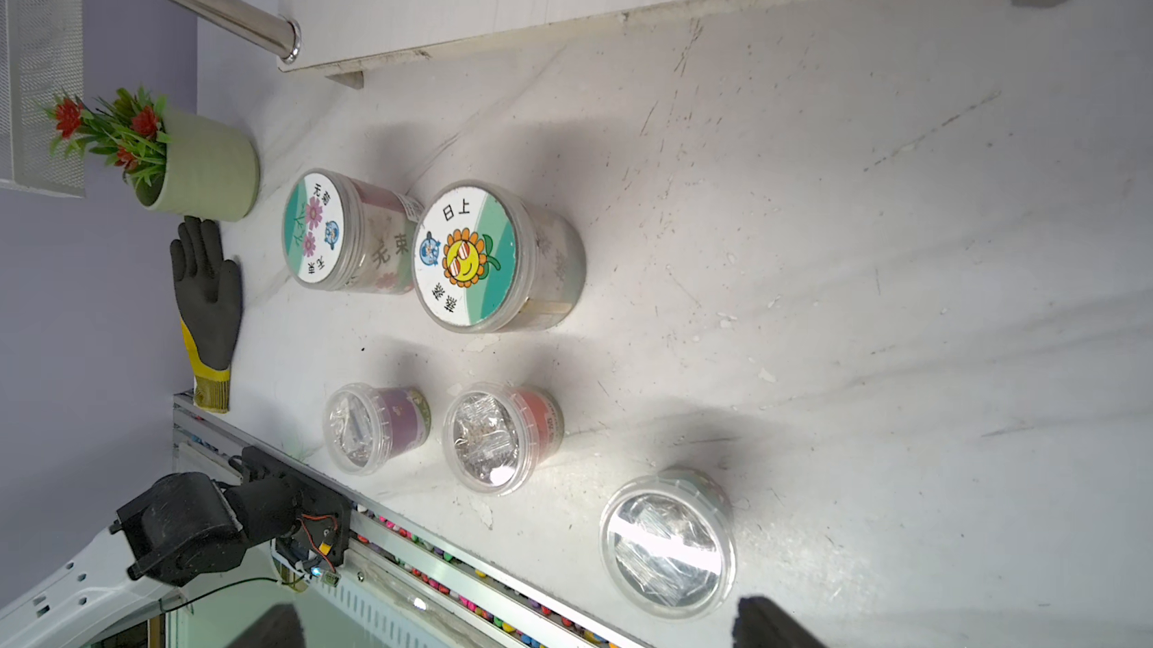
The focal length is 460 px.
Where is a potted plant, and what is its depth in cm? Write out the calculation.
Pixel: (187, 163)
Endpoints: (133, 189), (170, 108)
Span in pixels = √((170 − 133)² + (189 − 108)²) = 89 px
Physical span ≈ 9.5 cm
Depth = focal length × physical span ÷ span in pixels = 460 × 9.5 ÷ 89 = 49.1 cm
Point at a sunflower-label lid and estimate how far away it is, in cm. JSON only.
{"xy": [465, 257], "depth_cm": 26.9}
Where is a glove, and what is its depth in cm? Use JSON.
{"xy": [205, 277], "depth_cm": 57.6}
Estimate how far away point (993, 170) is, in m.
0.210
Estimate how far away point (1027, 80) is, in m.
0.203
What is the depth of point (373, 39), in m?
0.329
